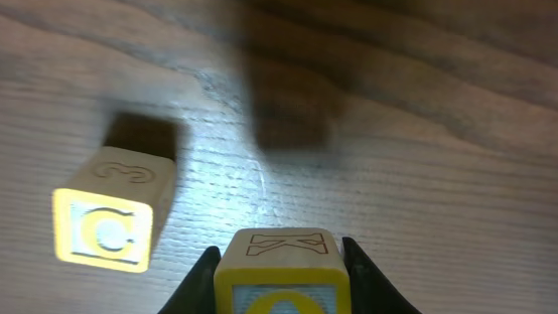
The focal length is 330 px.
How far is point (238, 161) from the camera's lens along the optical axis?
5.00 inches

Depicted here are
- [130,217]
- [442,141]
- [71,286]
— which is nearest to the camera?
[130,217]

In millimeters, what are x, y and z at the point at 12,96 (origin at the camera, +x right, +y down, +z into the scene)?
(-95, -22, 113)

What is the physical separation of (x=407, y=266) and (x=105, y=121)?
14.4cm

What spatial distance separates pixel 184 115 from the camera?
118 millimetres

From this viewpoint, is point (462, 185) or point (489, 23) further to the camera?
point (462, 185)

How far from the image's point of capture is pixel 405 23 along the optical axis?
0.106 metres

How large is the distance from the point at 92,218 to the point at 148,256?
22 mm

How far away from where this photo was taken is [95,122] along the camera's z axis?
0.387 feet

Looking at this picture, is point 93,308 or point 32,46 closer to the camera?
point 32,46

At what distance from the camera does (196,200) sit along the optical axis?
0.135 m

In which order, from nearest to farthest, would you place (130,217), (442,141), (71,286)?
1. (130,217)
2. (442,141)
3. (71,286)

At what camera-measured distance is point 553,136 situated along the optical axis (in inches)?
4.97

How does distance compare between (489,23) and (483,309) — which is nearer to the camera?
(489,23)

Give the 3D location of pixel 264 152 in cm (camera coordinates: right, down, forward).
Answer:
(-0.6, -0.2, 12.6)

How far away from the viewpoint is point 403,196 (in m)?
0.136

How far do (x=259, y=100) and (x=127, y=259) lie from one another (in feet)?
0.231

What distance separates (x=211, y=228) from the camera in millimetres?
141

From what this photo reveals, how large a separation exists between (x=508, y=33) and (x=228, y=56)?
0.308ft

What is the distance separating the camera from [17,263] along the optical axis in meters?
0.147

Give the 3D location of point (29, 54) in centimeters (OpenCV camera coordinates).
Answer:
(-8.5, -3.5, 10.7)

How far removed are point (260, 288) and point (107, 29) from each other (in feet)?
0.307

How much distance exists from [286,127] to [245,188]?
31mm
